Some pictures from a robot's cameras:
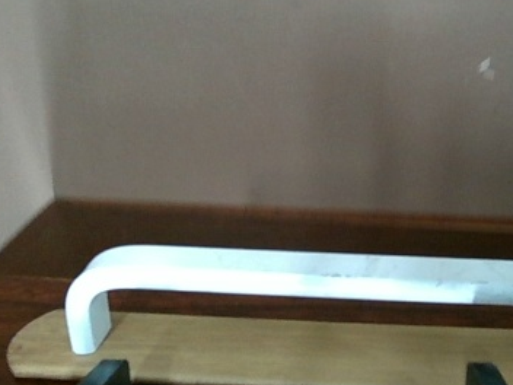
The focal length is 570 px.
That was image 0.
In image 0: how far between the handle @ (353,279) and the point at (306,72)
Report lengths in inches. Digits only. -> 6.4
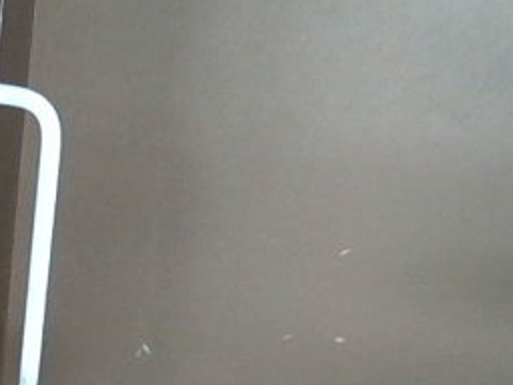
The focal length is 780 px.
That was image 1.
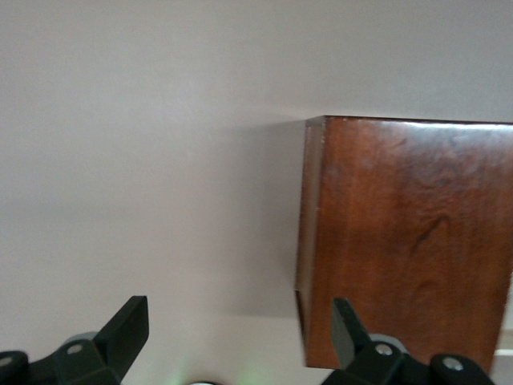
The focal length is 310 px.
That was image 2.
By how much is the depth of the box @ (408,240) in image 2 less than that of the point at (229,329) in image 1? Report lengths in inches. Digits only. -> 3.3
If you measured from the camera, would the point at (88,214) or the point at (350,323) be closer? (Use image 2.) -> point at (350,323)
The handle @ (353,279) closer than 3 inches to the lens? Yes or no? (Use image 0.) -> no
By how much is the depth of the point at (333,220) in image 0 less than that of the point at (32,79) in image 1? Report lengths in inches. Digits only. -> 5.0
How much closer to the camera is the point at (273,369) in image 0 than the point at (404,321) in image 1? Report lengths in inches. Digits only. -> 12.6
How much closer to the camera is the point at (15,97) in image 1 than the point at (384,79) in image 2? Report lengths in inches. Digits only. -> 10.4
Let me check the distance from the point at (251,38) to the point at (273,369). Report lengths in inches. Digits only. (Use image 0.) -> 6.8
